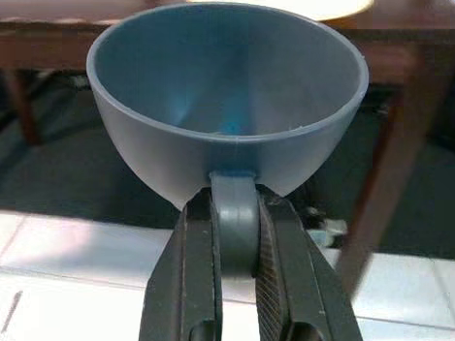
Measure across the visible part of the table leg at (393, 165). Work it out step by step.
Actual size ≈ 5.0 cm
Opposite edges: (374, 157), (411, 173)
Apparent size = √((411 - 374)² + (173 - 157)²) = 40 px
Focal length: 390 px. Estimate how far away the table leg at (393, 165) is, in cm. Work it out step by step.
Depth = focal length × actual size / apparent size = 390 × 5.0 / 40 = 48.8 cm
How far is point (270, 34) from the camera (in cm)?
16.0
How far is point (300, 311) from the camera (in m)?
0.07
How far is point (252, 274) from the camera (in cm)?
9.2
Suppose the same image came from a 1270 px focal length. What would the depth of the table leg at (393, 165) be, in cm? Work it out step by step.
Depth = focal length × actual size / apparent size = 1270 × 5.0 / 40 = 158.8 cm
